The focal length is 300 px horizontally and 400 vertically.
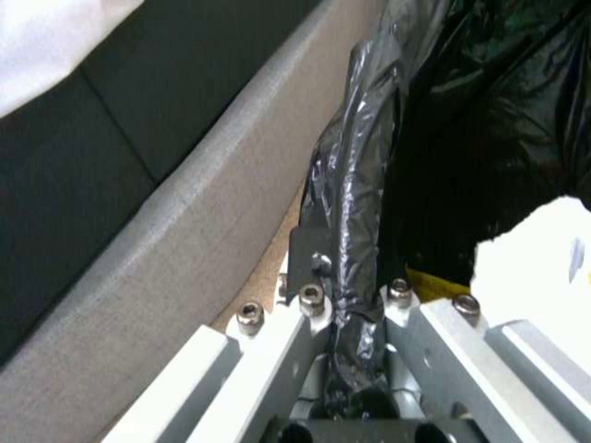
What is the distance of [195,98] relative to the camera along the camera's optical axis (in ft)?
1.123

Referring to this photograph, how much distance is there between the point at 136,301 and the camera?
0.346 meters

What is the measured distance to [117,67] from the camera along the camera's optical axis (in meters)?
0.268

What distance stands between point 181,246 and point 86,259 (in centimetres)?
9.6

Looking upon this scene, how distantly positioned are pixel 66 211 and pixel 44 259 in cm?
4.0

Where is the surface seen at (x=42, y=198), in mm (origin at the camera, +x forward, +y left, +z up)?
(259, 221, 16)

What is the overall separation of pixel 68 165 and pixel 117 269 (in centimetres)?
9.3

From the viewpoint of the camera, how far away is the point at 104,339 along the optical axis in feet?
1.121

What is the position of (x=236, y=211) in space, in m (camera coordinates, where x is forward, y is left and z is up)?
(0.409, 0.079, 0.011)

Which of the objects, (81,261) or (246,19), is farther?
(246,19)

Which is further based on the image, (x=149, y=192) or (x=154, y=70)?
(x=149, y=192)

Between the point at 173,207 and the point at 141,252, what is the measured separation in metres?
0.050

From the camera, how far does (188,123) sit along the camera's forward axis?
34.6cm

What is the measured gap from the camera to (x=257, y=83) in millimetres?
397

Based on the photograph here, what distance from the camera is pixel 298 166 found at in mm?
519

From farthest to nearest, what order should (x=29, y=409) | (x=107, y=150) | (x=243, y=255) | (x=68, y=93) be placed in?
1. (x=243, y=255)
2. (x=29, y=409)
3. (x=107, y=150)
4. (x=68, y=93)

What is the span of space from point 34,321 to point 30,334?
0.012 meters

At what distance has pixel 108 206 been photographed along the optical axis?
304mm

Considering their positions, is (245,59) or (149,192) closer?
(149,192)

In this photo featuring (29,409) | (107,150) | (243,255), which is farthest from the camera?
(243,255)

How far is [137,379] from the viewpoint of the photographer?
16.43 inches

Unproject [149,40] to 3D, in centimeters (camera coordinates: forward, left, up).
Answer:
(28.1, 13.8, 13.1)

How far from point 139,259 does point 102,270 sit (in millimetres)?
37
